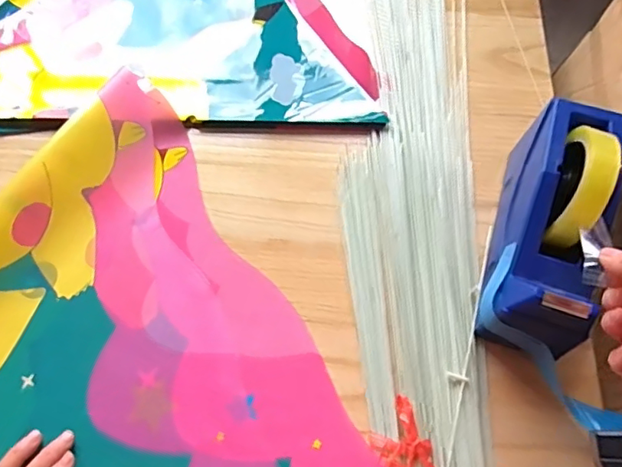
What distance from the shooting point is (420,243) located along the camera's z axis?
20.75 inches

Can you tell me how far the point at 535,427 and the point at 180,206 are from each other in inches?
14.33

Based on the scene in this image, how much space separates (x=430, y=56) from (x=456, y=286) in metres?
0.277

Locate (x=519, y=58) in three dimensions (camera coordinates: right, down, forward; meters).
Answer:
(0.232, -0.196, 0.633)

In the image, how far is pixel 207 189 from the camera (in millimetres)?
545

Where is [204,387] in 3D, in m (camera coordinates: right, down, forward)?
(-0.092, 0.132, 0.465)

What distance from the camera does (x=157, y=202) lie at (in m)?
0.539

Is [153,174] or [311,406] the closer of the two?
[311,406]

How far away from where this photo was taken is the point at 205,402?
1.511 ft

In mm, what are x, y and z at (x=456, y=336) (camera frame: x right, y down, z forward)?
(124, 88, 488)

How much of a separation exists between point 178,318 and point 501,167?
1.147 ft

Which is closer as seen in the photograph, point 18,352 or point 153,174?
point 18,352

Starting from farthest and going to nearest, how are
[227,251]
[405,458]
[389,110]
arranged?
[389,110] > [227,251] > [405,458]

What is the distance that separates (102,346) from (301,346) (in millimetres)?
178

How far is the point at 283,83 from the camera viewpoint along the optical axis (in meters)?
0.605

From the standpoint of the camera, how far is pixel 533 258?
45.5cm

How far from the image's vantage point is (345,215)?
1.772 ft

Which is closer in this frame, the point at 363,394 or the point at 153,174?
the point at 363,394

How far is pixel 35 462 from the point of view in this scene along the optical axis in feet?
1.364

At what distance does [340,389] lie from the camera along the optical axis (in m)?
0.470

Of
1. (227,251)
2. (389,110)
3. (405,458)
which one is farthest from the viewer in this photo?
(389,110)

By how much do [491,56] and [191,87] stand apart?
1.114ft

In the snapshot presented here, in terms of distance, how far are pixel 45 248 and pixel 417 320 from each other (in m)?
0.356
